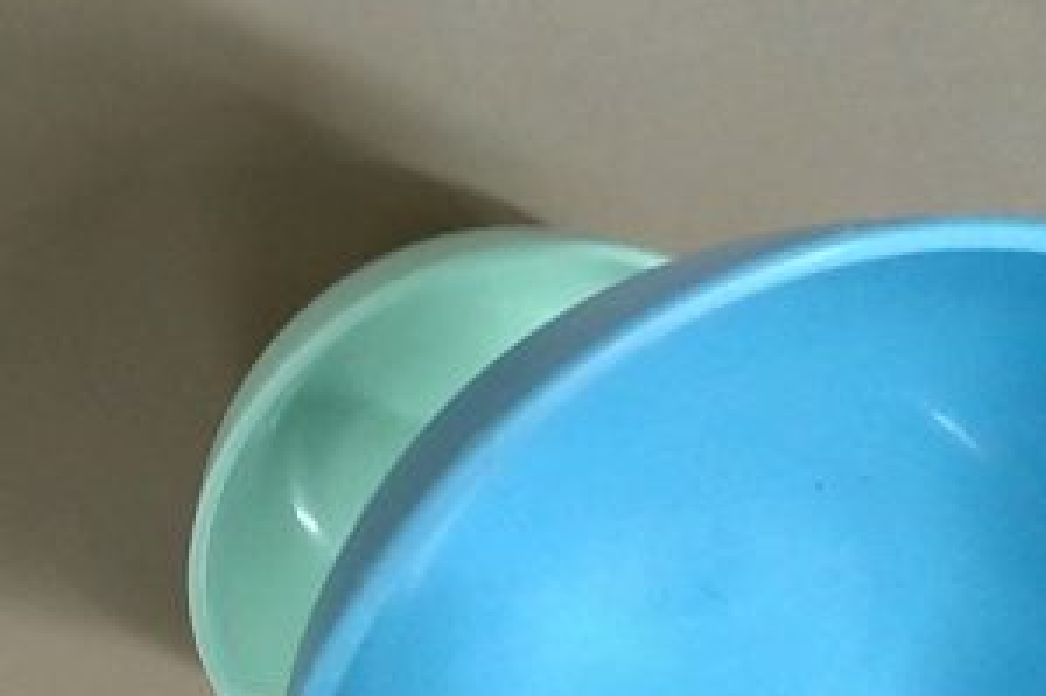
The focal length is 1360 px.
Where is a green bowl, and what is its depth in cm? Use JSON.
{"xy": [400, 337], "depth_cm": 28.7}
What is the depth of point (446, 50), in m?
0.296
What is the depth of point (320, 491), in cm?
30.3
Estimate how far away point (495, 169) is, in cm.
30.9
